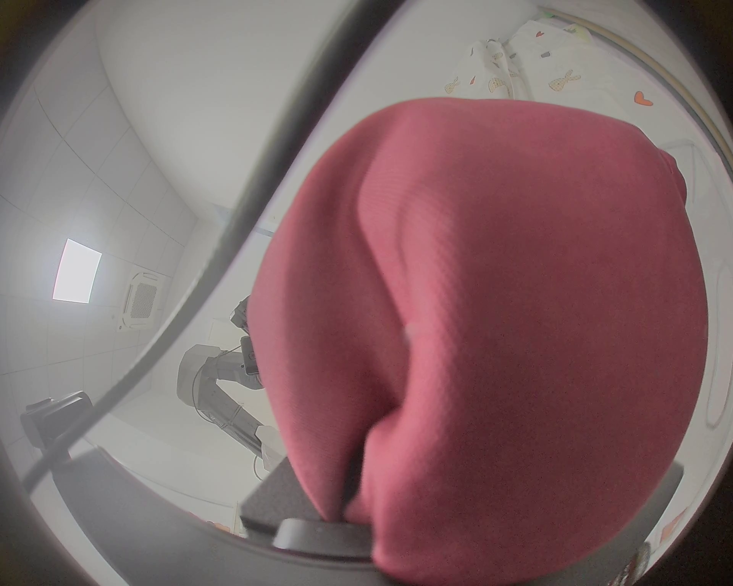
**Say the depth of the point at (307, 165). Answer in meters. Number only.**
1.35

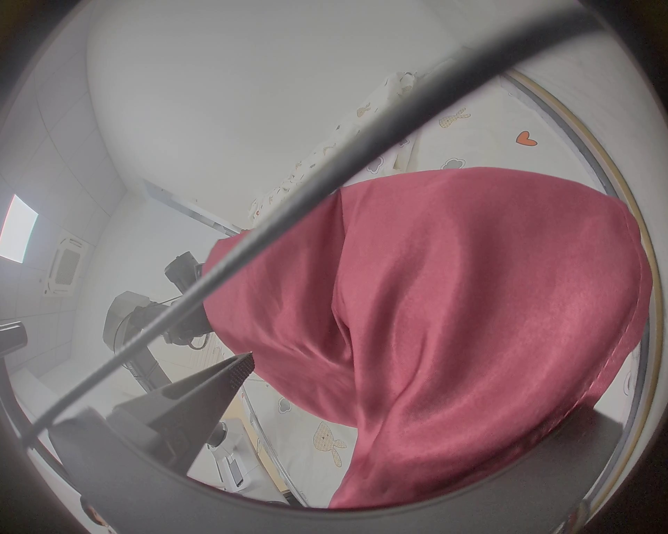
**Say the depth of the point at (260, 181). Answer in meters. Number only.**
1.44

